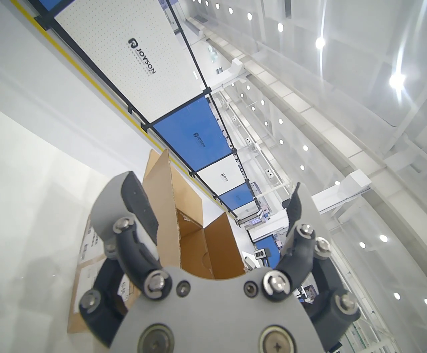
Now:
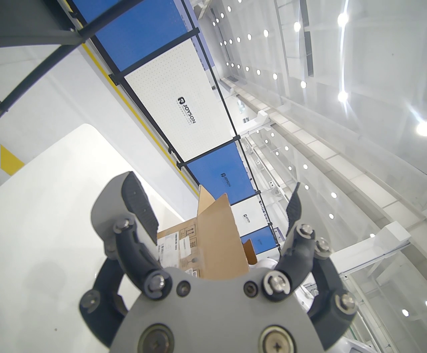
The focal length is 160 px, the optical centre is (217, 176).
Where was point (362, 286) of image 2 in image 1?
[326, 225]
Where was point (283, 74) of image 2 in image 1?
[258, 13]
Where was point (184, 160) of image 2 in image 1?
[150, 121]
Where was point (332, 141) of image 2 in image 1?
[306, 93]
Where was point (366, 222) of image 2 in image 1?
[332, 171]
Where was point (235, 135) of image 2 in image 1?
[205, 87]
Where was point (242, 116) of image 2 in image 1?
[214, 65]
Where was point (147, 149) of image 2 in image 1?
[99, 110]
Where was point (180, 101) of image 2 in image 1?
[132, 45]
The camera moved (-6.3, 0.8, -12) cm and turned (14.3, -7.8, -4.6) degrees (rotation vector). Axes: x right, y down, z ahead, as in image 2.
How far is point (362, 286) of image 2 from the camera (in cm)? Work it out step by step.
In image 1: (326, 225)
Lens distortion: too large to triangulate
Depth ≈ 701.9 cm
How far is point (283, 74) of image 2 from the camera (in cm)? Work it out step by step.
In image 1: (258, 13)
Lens distortion: too large to triangulate
Depth ≈ 969.9 cm
